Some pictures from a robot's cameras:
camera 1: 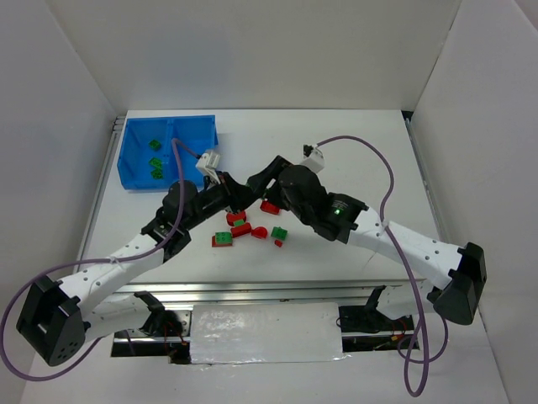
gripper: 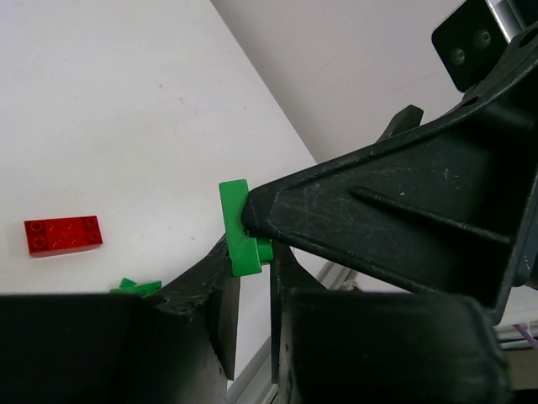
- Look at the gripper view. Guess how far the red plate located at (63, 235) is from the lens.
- Roughly 31.4 centimeters.
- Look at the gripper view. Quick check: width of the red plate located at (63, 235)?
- Something like 3.5 centimeters.
